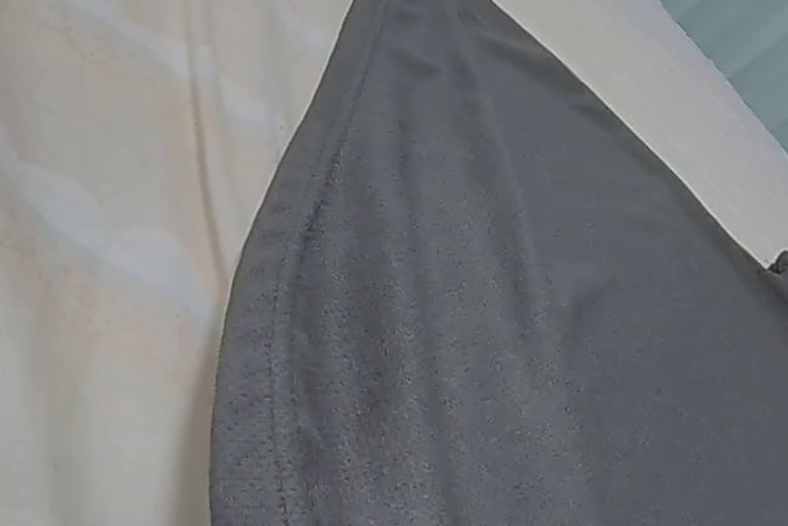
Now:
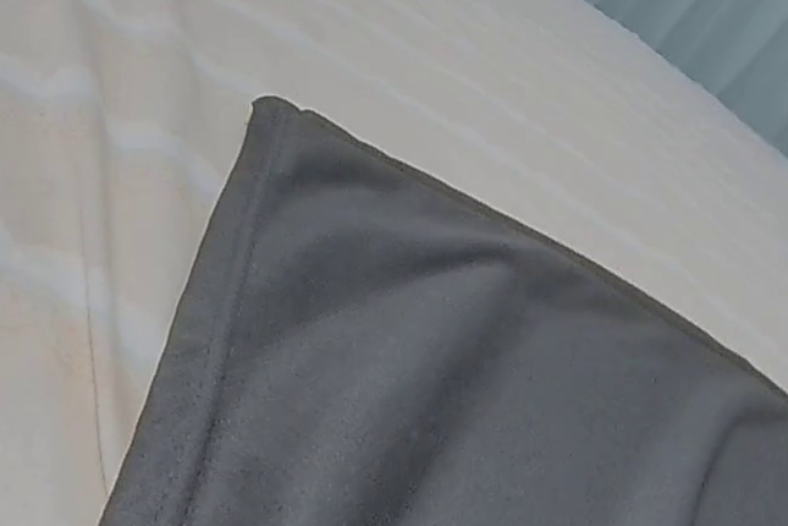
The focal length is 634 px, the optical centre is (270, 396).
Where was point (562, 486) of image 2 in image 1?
[549, 304]
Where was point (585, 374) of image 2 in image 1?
[574, 234]
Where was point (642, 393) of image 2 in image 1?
[619, 263]
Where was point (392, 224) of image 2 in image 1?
[431, 80]
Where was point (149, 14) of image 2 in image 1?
out of view
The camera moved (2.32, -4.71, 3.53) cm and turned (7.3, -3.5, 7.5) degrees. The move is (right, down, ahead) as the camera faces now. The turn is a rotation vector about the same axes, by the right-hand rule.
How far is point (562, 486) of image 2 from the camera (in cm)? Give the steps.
Same point in image 1: (549, 304)
Lens distortion: too large to triangulate
Estimated depth ≈ 18.1 cm
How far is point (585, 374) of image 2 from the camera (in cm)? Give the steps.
Same point in image 1: (574, 234)
Lens distortion: too large to triangulate
Estimated depth ≈ 21.8 cm
